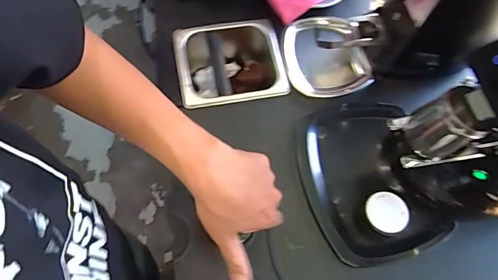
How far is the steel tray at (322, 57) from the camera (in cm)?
70.7
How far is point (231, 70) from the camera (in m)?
0.652
